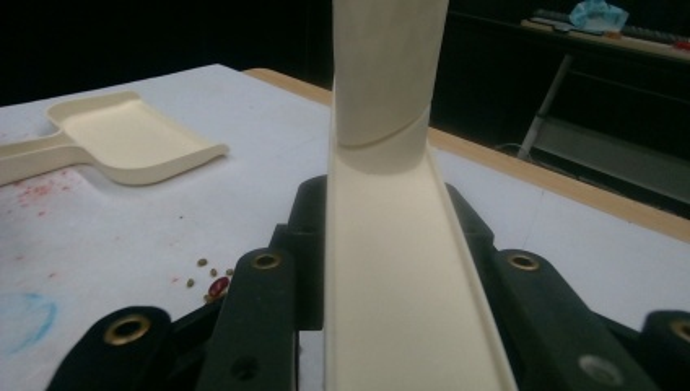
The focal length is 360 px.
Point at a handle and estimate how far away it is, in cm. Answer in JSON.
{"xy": [30, 158], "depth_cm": 27.9}
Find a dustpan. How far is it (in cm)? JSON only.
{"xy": [116, 136], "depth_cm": 35.2}
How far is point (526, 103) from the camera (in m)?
1.512
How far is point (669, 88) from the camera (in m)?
1.198
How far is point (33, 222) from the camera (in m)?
0.247
